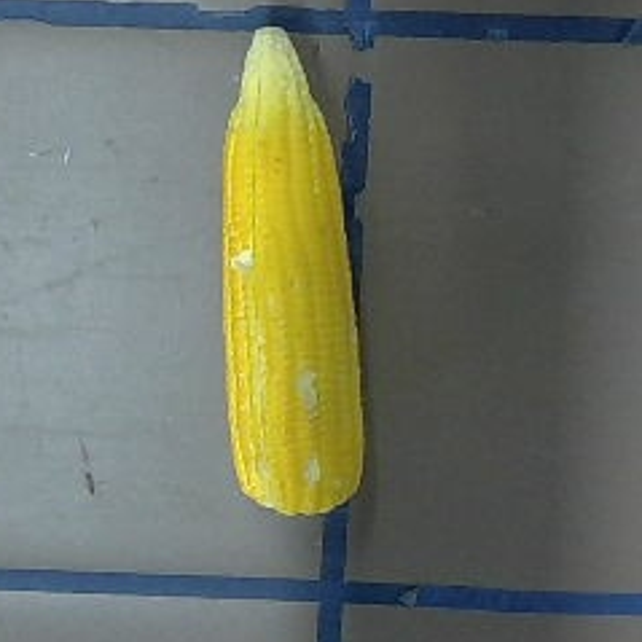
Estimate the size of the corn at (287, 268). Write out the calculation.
True size ≈ 18.1 cm
Opposite edges: (274, 30), (301, 513)
Apparent size = √((301 − 274)² + (513 − 30)²) = 484 px
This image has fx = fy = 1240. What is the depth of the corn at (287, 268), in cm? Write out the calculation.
Depth = focal length × true size / apparent size = 1240 × 18.1 / 484 = 46.4 cm
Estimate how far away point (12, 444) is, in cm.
51.4
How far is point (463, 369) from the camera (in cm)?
50.4
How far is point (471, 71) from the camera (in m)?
0.481
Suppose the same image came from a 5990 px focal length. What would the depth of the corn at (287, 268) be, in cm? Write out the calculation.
Depth = focal length × true size / apparent size = 5990 × 18.1 / 484 = 224.0 cm
